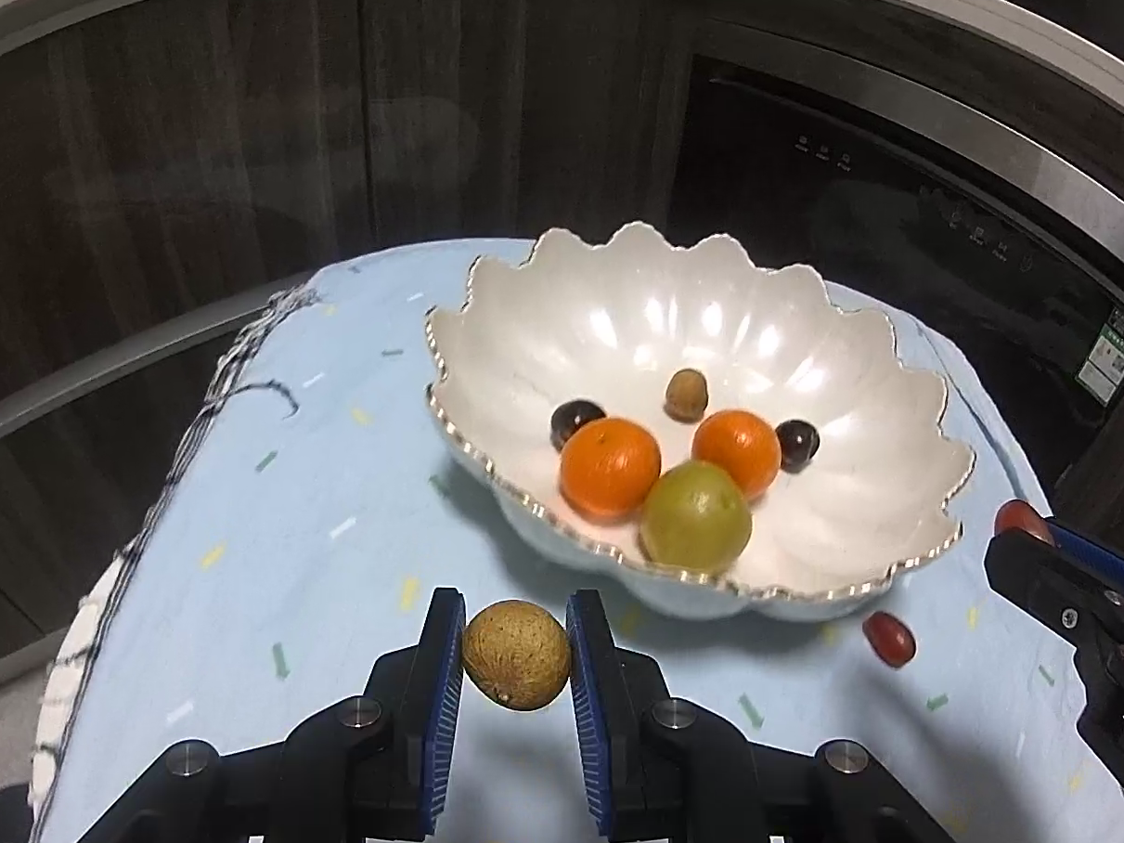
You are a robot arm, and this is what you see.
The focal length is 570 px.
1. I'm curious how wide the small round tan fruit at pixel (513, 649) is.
Approximately 2.2 centimeters.
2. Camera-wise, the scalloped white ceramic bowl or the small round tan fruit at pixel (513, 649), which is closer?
the small round tan fruit
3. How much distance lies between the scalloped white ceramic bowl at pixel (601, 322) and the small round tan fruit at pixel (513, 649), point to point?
28.6 centimeters
